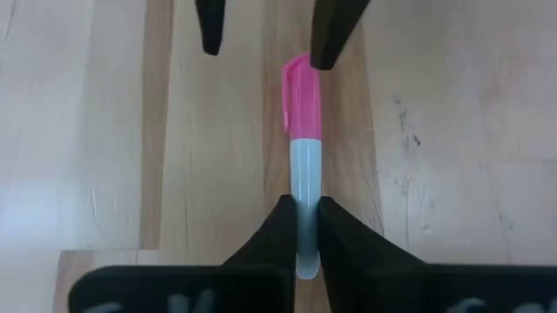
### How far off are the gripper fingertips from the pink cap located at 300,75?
5.0 cm

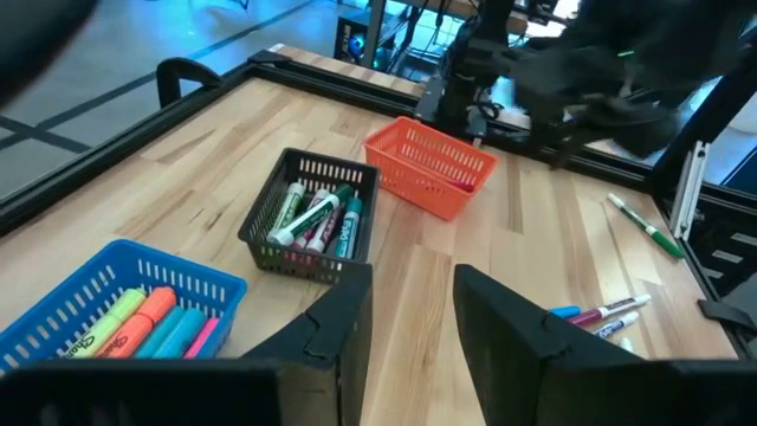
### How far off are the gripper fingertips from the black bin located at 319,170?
35.6 cm

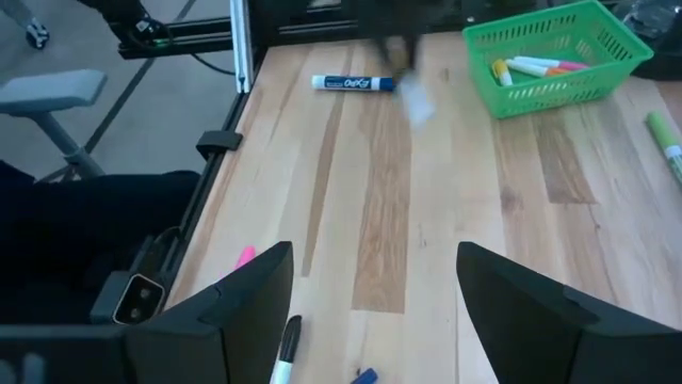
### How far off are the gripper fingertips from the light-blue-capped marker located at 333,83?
38.2 cm

